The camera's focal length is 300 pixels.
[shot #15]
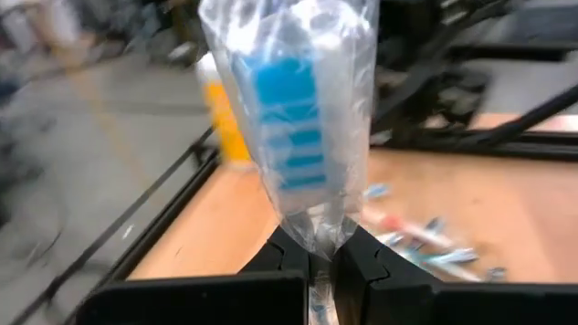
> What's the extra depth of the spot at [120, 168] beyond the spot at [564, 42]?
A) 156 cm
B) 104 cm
A) 156 cm
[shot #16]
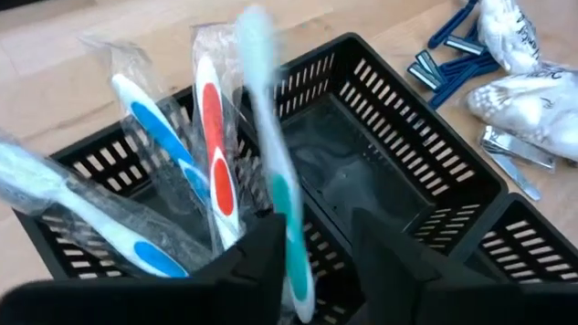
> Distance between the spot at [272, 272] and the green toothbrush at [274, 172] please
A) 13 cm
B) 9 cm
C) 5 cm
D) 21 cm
B) 9 cm
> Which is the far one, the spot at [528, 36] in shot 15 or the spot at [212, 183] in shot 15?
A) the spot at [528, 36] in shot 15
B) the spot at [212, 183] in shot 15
A) the spot at [528, 36] in shot 15
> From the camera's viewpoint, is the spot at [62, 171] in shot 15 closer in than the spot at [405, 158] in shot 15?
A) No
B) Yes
A) No
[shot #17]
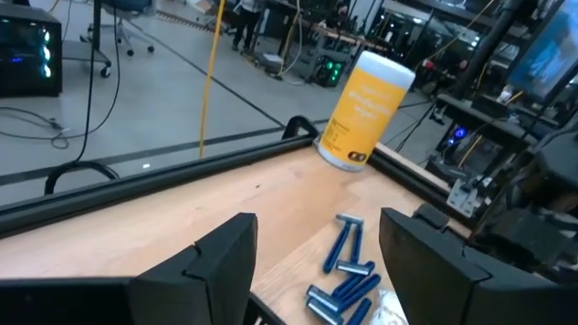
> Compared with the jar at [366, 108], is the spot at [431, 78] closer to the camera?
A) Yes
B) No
B) No
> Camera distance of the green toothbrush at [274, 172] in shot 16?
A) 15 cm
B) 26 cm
A) 15 cm
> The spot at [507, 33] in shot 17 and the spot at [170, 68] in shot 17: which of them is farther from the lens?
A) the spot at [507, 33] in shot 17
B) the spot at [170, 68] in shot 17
B) the spot at [170, 68] in shot 17
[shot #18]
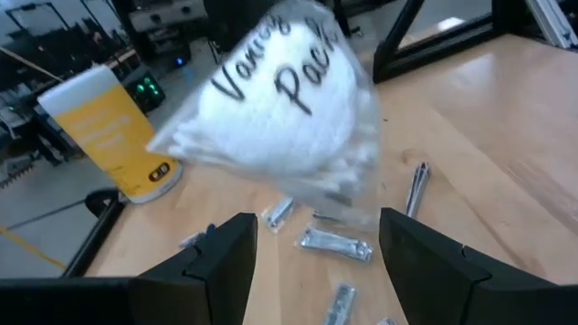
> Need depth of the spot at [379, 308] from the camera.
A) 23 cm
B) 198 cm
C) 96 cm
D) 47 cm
A) 23 cm
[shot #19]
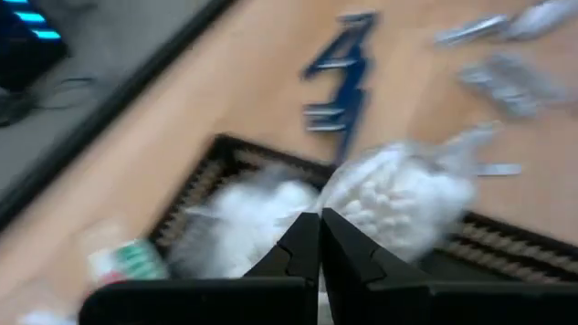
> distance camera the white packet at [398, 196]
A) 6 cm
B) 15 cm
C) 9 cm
B) 15 cm
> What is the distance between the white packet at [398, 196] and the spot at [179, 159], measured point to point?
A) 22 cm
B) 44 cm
A) 22 cm
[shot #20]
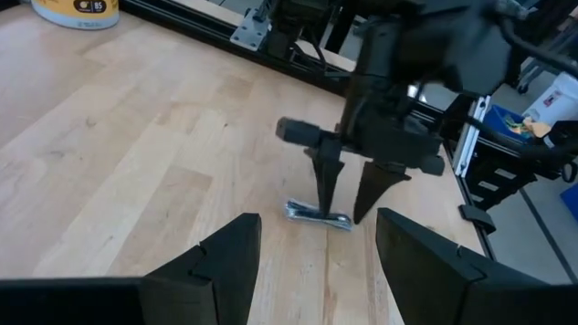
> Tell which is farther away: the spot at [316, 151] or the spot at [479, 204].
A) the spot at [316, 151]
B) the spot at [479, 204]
B) the spot at [479, 204]
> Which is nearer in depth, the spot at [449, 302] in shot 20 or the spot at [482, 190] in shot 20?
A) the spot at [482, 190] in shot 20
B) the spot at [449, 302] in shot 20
B) the spot at [449, 302] in shot 20
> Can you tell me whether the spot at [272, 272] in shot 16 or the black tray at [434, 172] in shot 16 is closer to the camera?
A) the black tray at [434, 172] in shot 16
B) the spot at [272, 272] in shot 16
B) the spot at [272, 272] in shot 16
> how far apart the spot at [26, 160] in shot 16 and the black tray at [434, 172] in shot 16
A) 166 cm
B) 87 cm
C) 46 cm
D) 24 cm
D) 24 cm
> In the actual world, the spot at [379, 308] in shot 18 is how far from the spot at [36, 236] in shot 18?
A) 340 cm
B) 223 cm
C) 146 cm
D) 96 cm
A) 340 cm
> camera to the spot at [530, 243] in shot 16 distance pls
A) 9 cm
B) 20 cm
B) 20 cm
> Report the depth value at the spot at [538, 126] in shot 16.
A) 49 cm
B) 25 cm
B) 25 cm
